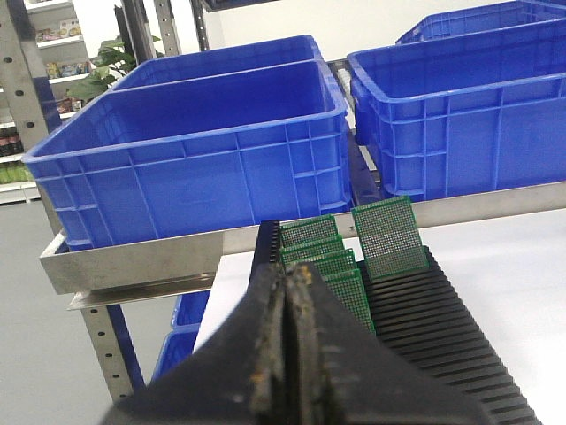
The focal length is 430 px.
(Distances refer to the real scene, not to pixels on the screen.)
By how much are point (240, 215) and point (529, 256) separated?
1.166 ft

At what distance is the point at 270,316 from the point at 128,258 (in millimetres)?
573

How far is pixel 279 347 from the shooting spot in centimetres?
9.2

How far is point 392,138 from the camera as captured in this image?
56.2cm

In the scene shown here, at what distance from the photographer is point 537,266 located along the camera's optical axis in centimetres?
46.4

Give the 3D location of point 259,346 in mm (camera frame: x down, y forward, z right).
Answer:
(27, 78, -4)

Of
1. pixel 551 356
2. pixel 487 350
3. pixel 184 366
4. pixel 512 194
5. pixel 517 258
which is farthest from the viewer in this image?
pixel 512 194

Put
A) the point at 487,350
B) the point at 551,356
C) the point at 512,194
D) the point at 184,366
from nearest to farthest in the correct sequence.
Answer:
the point at 184,366, the point at 487,350, the point at 551,356, the point at 512,194

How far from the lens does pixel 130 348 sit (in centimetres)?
86.1

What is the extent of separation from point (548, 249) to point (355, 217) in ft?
0.765

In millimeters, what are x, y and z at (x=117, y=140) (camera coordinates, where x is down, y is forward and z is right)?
(-100, 829, -317)

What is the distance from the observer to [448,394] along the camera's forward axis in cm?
6.1

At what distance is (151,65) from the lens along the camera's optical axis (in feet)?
3.607

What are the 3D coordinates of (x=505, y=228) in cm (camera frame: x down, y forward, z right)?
(4.5, 55.2, 28.0)

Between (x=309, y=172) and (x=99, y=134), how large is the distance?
416mm

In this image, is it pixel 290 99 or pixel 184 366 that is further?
pixel 290 99

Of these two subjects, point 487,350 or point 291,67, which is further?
point 291,67

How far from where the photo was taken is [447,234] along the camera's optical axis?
0.566 meters

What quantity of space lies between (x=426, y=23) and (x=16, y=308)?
90.23 inches

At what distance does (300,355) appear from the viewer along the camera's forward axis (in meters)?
0.092

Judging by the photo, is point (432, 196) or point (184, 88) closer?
point (432, 196)

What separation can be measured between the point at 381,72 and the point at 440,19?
3.739ft

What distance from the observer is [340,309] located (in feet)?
0.307
